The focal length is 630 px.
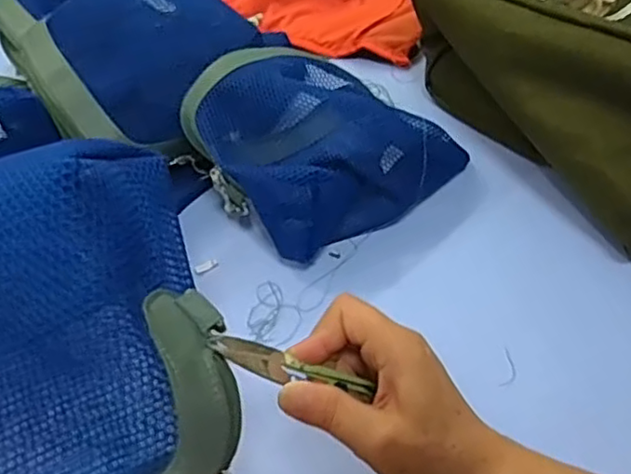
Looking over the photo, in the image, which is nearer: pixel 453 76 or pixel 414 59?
pixel 453 76

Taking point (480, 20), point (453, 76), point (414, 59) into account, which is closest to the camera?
point (480, 20)

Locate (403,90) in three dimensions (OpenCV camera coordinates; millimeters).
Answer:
(94, -154, 654)

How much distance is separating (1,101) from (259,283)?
246 mm

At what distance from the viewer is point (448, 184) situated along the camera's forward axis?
557mm

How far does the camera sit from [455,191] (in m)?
0.550

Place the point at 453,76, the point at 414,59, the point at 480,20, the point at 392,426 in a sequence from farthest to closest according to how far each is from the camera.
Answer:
the point at 414,59, the point at 453,76, the point at 480,20, the point at 392,426

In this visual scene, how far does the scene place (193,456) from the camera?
283mm

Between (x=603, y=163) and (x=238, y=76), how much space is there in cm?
29.4

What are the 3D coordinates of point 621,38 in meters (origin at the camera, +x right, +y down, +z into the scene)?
(0.213, -0.139, 0.408)

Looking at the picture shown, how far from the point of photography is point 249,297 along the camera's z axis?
521 mm

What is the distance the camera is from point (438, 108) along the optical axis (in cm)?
62.2

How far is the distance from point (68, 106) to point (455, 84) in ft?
1.100

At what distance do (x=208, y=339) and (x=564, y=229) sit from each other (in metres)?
0.322

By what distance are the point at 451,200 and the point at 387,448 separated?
0.295 m

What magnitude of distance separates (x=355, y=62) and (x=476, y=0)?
226mm

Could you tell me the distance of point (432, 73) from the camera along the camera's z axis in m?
0.617

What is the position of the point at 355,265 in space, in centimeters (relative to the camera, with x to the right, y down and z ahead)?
(3.5, 2.3, 52.4)

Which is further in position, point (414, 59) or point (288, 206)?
point (414, 59)

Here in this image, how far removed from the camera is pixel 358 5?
74.3 centimetres

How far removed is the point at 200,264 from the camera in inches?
21.79

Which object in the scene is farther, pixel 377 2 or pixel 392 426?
pixel 377 2

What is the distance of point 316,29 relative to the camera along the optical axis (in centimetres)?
73.6
